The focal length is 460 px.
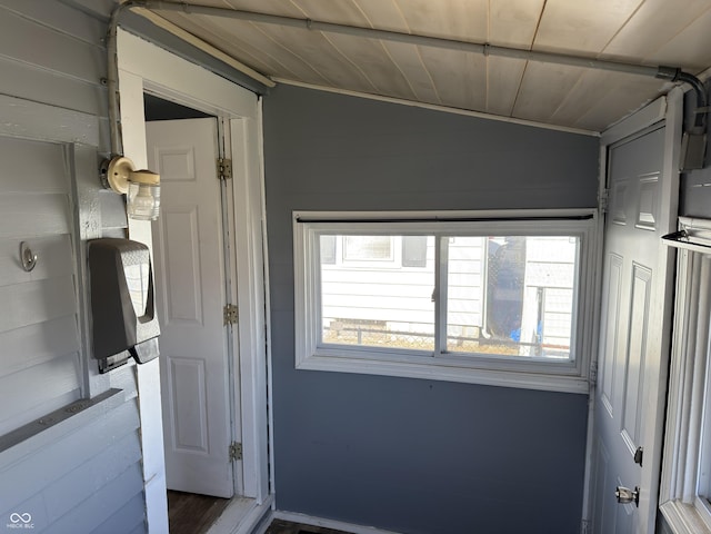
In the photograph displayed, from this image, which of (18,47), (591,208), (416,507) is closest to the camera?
(18,47)

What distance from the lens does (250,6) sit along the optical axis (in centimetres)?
123

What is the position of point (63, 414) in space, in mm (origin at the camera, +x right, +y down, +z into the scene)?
(-774, 391, 1214)

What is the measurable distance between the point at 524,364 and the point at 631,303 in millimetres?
759

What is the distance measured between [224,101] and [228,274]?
825 millimetres

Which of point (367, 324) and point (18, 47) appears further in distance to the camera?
point (367, 324)

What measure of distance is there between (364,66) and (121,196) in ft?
3.08

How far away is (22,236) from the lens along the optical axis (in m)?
1.12

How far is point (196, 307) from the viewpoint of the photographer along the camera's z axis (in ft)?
7.72

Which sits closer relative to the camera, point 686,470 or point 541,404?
point 686,470

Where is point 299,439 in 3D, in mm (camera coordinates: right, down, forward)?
(-307, 946, 2502)

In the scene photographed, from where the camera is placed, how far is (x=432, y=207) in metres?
2.18

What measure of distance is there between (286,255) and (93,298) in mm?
1190

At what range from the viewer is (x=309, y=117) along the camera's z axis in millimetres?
2279

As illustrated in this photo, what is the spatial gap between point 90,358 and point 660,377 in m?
1.57

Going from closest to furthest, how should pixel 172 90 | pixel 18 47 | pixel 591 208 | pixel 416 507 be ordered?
1. pixel 18 47
2. pixel 172 90
3. pixel 591 208
4. pixel 416 507

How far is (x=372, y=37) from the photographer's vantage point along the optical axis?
120 centimetres

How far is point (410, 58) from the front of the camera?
4.57 feet

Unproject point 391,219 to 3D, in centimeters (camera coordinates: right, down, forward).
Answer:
(18, -23, 225)

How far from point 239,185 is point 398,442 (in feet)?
5.03

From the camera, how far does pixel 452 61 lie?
1334mm

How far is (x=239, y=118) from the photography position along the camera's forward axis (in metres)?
2.20

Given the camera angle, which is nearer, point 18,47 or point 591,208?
point 18,47
